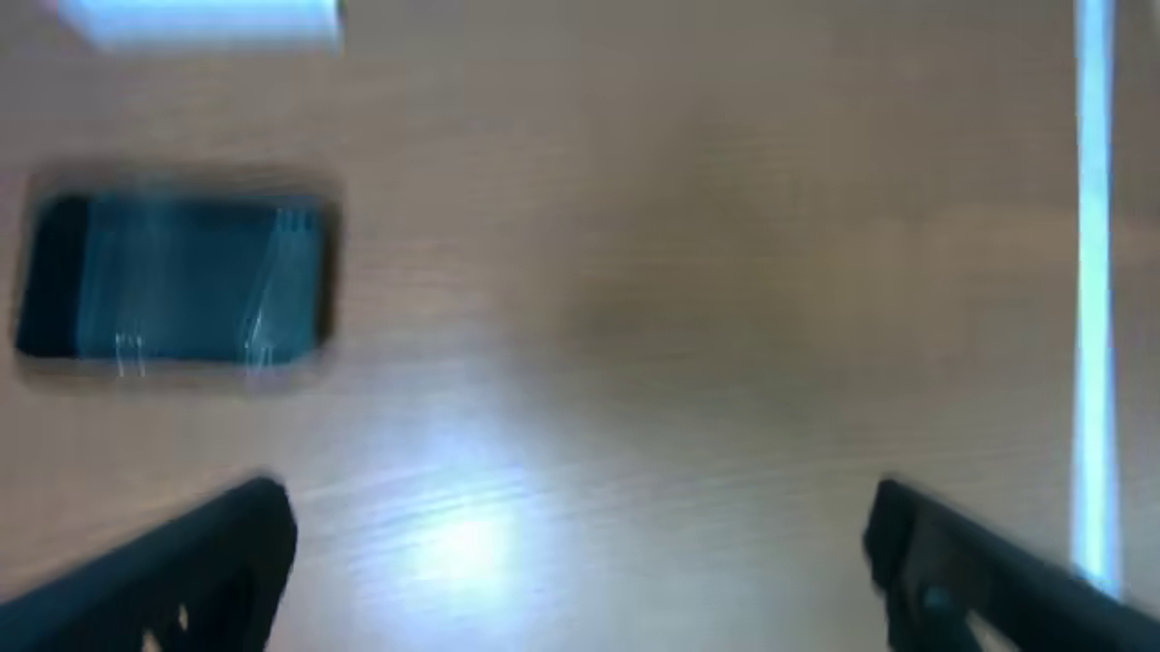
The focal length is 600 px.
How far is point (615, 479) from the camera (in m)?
0.424
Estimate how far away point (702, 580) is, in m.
0.418
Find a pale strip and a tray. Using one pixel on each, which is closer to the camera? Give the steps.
Pale strip: at (1093, 272), depth: about 48.3 cm
Tray: at (176, 276), depth: about 41.7 cm
Comparison: 41.7 < 48.3
Closer: tray
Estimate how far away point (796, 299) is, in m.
0.457
